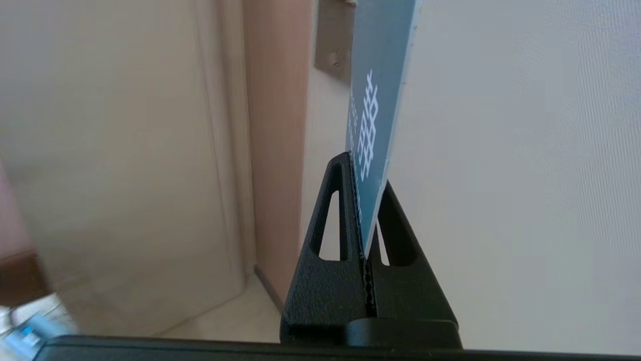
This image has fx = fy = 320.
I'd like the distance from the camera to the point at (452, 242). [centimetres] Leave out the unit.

33.0

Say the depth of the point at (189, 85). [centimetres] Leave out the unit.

64.7

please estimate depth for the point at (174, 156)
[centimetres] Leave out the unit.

71.1

